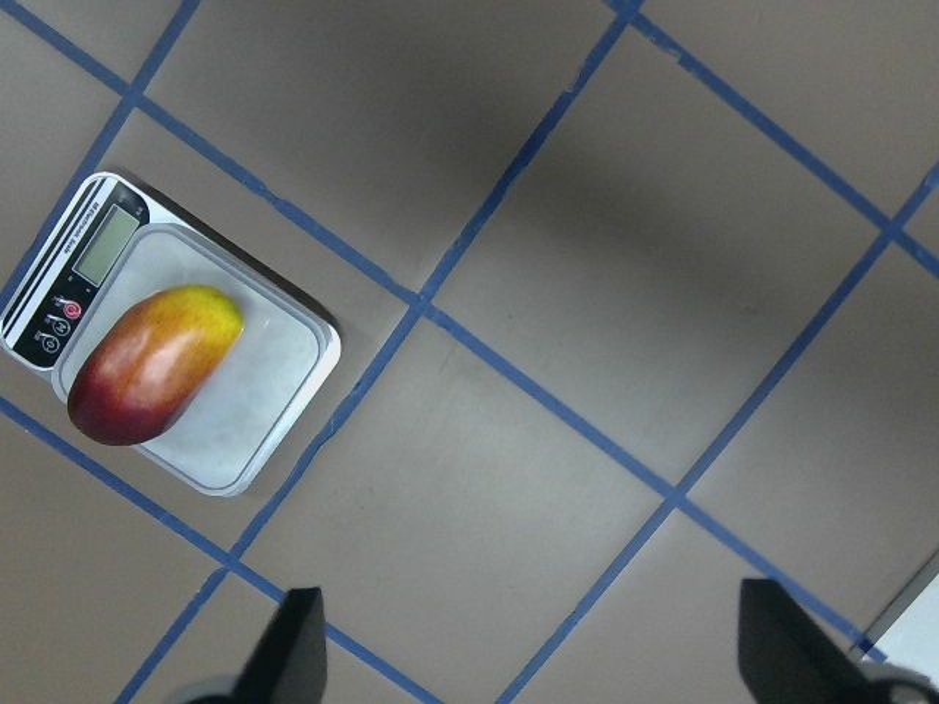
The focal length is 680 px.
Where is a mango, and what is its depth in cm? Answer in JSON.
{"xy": [144, 373], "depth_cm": 40.2}
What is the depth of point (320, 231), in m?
0.477
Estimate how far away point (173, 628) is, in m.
0.521
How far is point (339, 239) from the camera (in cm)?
47.8
